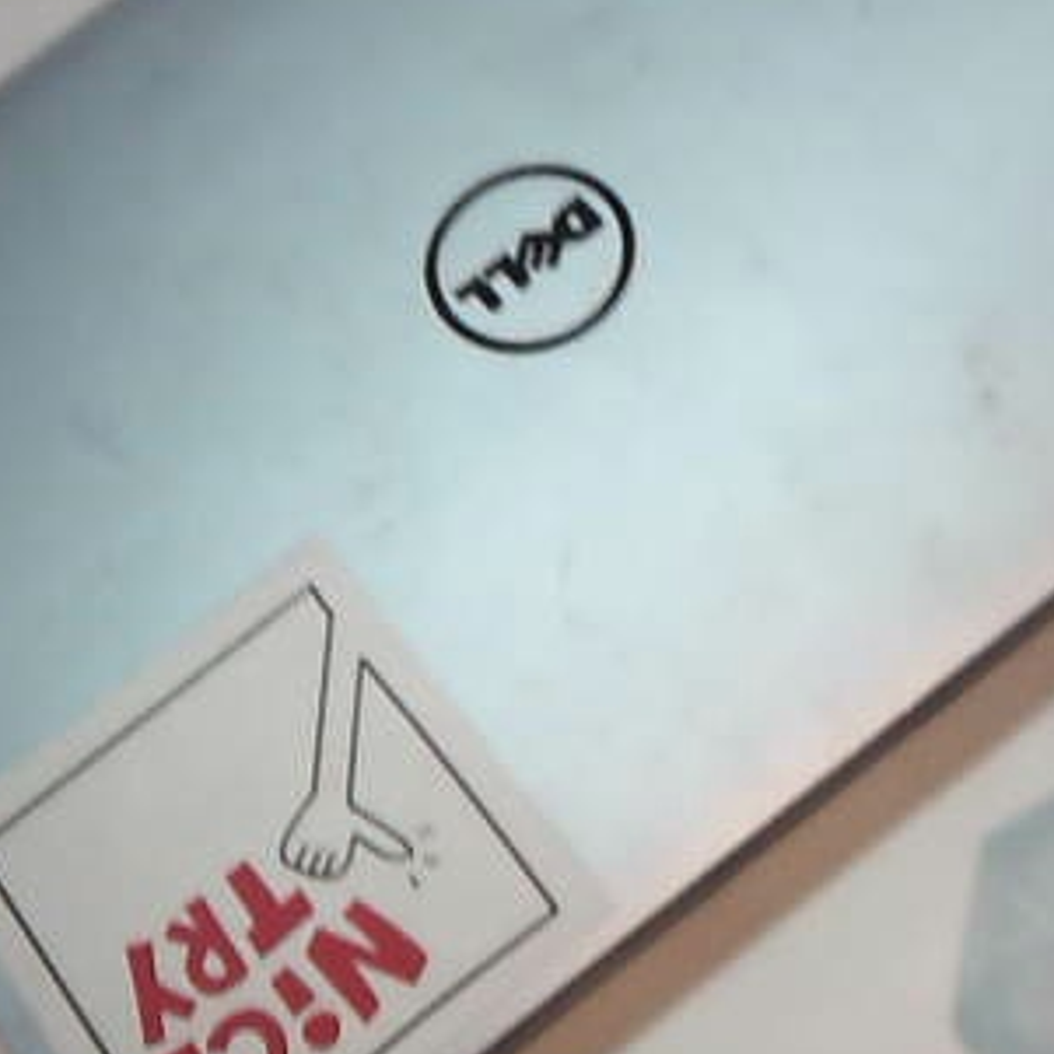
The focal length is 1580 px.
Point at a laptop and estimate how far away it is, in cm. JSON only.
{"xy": [509, 358], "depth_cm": 29.3}
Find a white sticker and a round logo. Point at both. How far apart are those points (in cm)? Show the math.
White sticker: pixel (278, 863), depth ~ 27.3 cm
Round logo: pixel (534, 250), depth ~ 29.9 cm
Offset across the image ~ 12.1 cm
Depth offset = 29.9 - 27.3 = 2.6 cm
Total distance = sqrt(offset across the image**2 + depth offset**2) = sqrt(12.1**2 + 2.6**2) = 12.4 cm
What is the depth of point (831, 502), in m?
0.274
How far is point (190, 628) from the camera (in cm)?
28.9
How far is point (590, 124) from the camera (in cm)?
30.5
